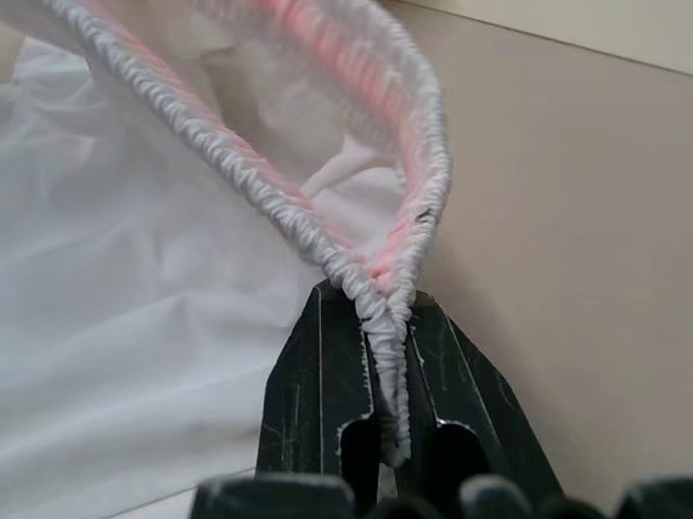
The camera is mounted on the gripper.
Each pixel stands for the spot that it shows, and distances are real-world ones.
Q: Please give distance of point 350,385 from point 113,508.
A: approximately 0.093 m
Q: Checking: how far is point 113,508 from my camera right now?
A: approximately 0.116 m
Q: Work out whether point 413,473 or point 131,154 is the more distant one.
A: point 131,154
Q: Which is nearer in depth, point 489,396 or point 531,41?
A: point 489,396
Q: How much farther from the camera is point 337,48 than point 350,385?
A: approximately 0.044 m
